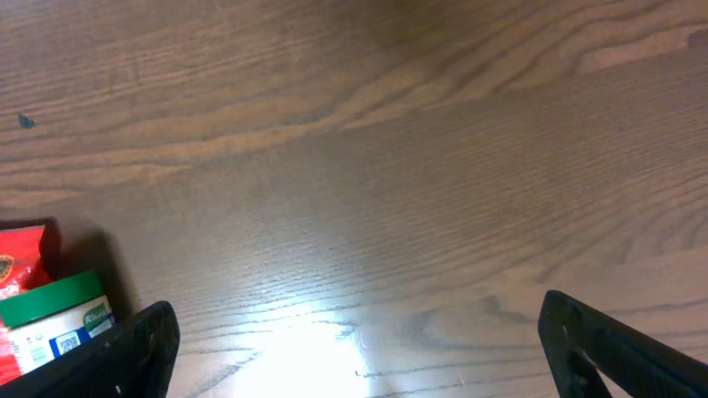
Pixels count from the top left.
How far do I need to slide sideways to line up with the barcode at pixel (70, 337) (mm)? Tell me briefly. From here, 219 mm to the left.
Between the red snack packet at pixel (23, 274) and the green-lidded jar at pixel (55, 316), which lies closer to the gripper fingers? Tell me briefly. The green-lidded jar is nearer.
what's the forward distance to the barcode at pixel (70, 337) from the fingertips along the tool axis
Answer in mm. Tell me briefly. About 132 mm, forward only.
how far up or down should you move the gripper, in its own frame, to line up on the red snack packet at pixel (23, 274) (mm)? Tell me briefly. It's 116 mm down in the gripper's frame.
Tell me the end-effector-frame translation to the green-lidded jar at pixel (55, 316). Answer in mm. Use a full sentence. Move the gripper 229 mm to the left, 127 mm down and 138 mm forward.
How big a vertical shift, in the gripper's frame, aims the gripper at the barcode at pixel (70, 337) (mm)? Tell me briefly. Moving 142 mm down aligns it.
